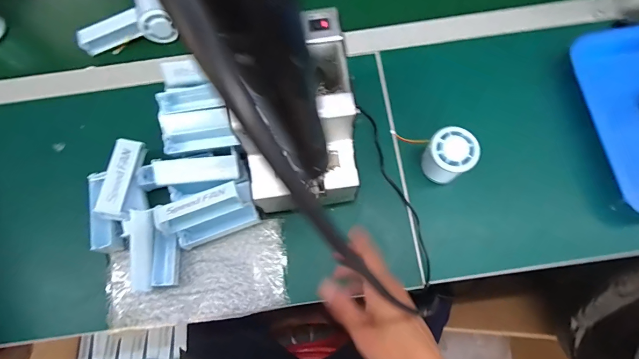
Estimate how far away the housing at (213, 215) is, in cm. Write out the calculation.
Edge pixels: (156, 228), (251, 195)
Real size: about 12.7 cm
Apparent size = sqrt((251 - 156)^2 + (228 - 195)^2) = 101 px
Focal length: about 340 px
Distance = focal length * real size / apparent size = 340 * 12.7 / 101 = 42.8 cm
